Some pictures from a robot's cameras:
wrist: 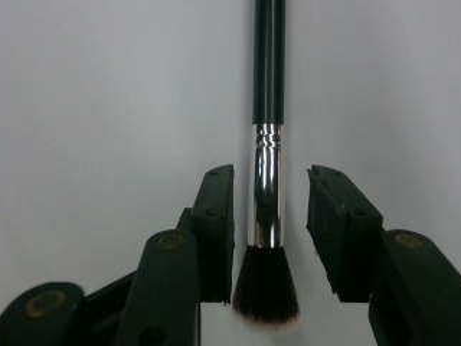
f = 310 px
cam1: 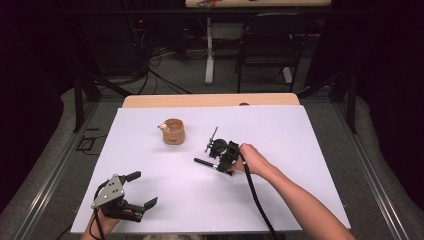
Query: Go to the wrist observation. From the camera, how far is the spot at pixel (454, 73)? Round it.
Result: That's 12 centimetres.
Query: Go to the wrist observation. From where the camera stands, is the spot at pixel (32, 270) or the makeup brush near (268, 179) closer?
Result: I'd say the makeup brush near (268, 179).
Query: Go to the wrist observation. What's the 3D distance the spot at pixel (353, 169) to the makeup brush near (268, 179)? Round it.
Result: roughly 4 centimetres
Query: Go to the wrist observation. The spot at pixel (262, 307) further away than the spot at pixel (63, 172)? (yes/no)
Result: No
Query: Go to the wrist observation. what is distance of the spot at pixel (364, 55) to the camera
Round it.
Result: Estimated at 12 centimetres.
